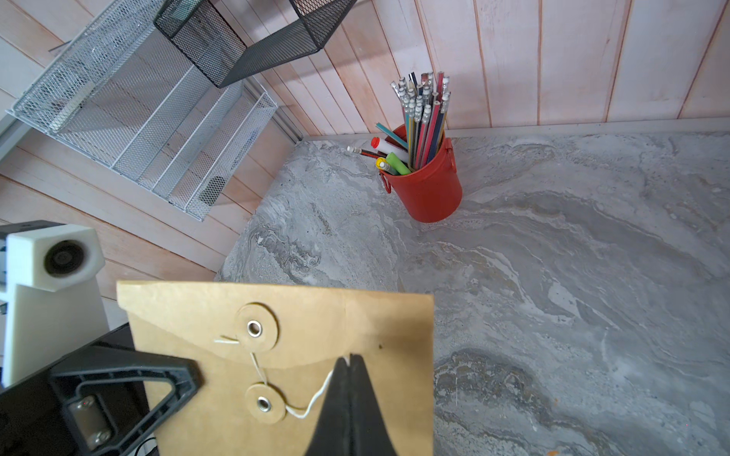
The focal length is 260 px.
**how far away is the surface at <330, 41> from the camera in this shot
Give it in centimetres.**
Approx. 48.3 cm.

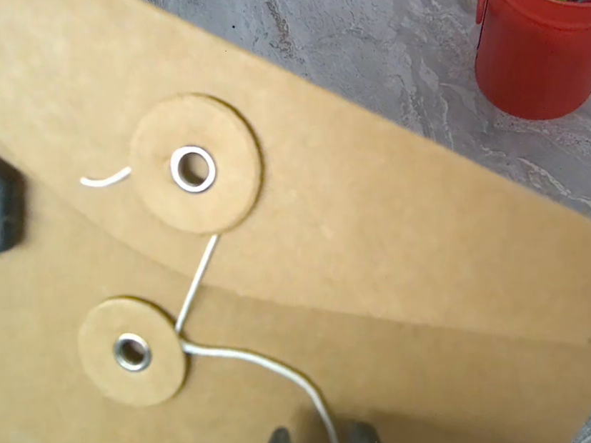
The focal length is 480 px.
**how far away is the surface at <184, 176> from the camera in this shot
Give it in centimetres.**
Approx. 9.0 cm.

